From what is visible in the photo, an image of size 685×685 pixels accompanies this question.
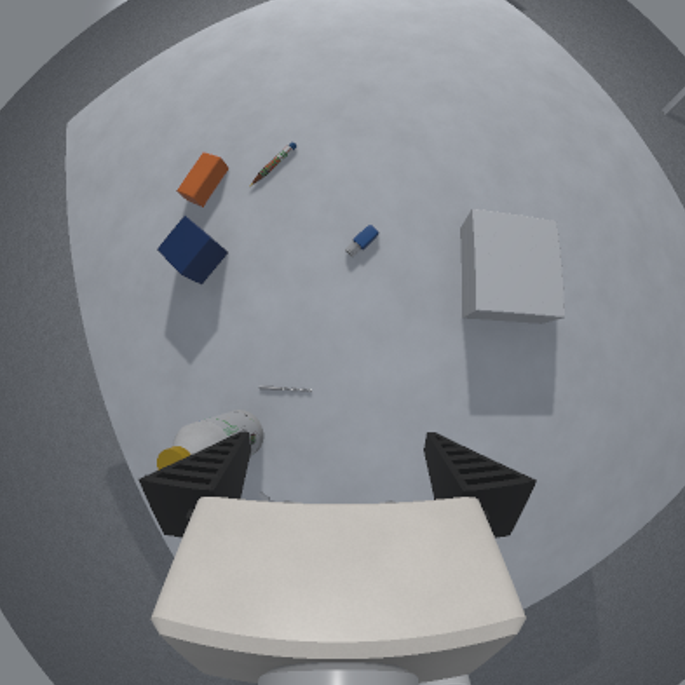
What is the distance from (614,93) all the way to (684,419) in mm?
2284

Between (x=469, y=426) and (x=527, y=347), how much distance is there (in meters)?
0.116

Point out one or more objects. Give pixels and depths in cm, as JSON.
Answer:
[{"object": "box", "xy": [511, 269], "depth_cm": 31.4}, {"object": "cube", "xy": [192, 251], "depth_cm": 34.8}, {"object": "block", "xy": [203, 178], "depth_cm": 37.9}, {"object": "pen", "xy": [274, 162], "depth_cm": 39.5}, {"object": "bottle", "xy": [210, 434], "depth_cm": 27.2}, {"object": "plug", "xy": [363, 241], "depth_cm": 37.5}]

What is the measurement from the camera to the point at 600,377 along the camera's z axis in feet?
1.145

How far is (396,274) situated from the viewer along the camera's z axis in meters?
0.381

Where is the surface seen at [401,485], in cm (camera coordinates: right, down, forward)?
(6.9, 16.5, 36.3)

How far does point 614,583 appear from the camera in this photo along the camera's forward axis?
105.4 cm

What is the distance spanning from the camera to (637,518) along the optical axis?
32.4cm

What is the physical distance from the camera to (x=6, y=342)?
1.458 metres

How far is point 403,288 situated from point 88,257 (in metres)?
0.489

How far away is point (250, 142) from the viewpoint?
1.351 ft

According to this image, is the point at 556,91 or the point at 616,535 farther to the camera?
the point at 556,91

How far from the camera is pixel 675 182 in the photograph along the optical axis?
1.162 m

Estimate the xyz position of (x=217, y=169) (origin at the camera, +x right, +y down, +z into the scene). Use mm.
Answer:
(-166, -230, 388)

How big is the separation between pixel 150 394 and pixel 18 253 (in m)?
2.363

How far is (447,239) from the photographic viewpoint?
1.242 feet

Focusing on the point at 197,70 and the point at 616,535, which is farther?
the point at 197,70
